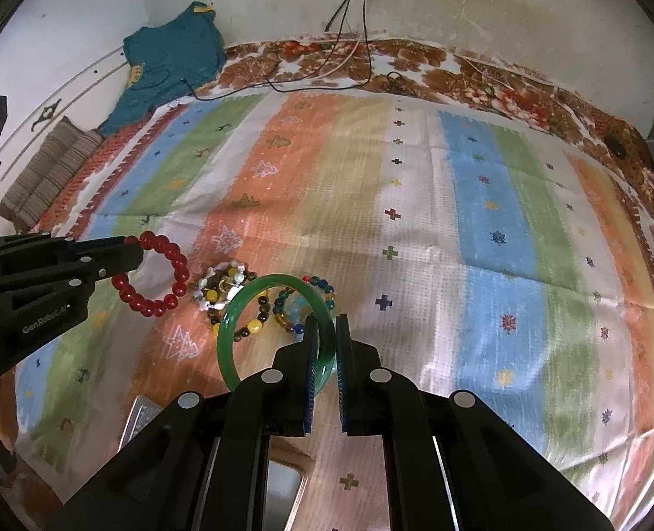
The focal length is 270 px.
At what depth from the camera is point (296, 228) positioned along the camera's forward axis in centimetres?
30.8

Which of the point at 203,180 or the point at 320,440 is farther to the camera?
the point at 203,180

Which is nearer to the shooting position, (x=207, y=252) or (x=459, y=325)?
(x=459, y=325)

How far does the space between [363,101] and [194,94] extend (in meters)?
0.485

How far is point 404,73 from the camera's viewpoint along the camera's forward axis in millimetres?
539

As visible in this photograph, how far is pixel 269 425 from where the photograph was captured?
6.6 centimetres

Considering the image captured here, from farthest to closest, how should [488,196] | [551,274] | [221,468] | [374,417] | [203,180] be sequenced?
[203,180] → [488,196] → [551,274] → [374,417] → [221,468]

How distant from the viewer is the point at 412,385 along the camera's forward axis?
7.2 cm

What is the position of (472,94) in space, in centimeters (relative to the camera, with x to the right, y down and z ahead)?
(36.6, -43.1, 50.2)

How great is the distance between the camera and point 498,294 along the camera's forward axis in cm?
24.5

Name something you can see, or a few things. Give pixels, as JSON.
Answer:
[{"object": "green bangle", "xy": [240, 304]}]

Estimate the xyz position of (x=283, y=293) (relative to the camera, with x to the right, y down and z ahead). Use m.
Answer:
(-0.044, 0.028, 0.268)

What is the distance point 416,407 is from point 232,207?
0.328 metres

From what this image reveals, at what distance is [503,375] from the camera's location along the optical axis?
0.206 meters

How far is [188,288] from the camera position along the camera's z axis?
0.894 ft

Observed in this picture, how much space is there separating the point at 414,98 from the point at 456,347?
1.711 ft

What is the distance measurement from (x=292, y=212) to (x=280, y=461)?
26.6 centimetres

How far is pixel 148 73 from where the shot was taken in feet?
1.812
